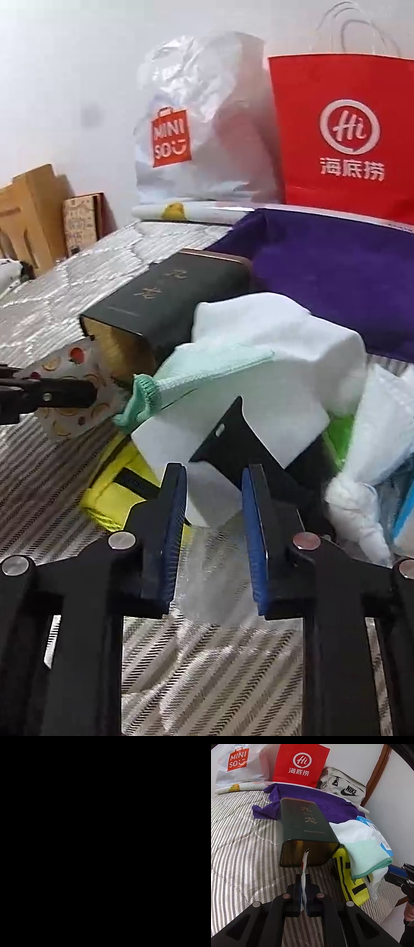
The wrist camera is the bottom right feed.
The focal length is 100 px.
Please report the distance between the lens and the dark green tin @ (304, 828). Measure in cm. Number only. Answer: 11.6
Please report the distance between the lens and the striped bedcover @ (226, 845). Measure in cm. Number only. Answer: 12.0
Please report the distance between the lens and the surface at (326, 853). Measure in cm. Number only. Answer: 14.0
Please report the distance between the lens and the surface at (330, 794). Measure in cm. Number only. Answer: 40.3
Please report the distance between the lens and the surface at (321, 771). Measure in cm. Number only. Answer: 37.3
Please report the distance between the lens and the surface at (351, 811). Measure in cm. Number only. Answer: 37.8
